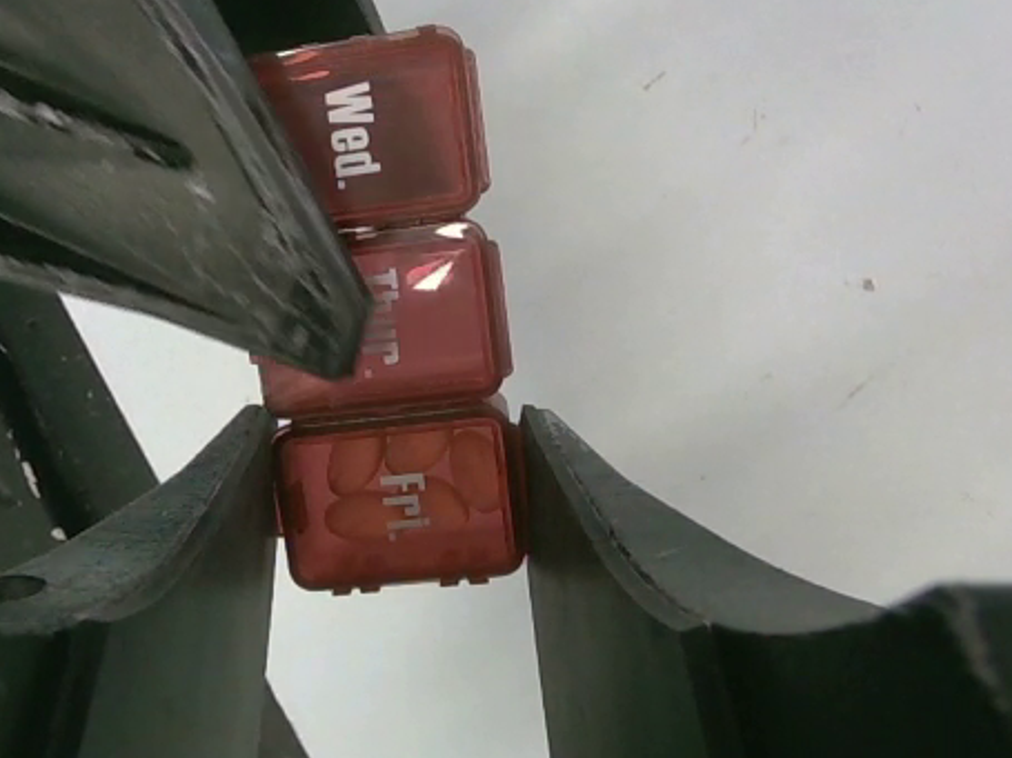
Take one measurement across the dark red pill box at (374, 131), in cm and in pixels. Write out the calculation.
Physical size ≈ 2.9 cm
Endpoints: (359, 38), (390, 226)
Apparent size = √((390 − 359)² + (226 − 38)²) = 191 px
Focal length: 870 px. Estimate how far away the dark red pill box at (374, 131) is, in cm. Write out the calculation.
Distance = focal length × physical size ÷ apparent size = 870 × 2.9 ÷ 191 = 13.2 cm
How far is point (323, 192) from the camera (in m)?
0.13
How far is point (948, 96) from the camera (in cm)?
30.2
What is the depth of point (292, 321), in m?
0.13
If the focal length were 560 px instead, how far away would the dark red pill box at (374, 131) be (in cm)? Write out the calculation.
Distance = focal length × physical size ÷ apparent size = 560 × 2.9 ÷ 191 = 8.5 cm
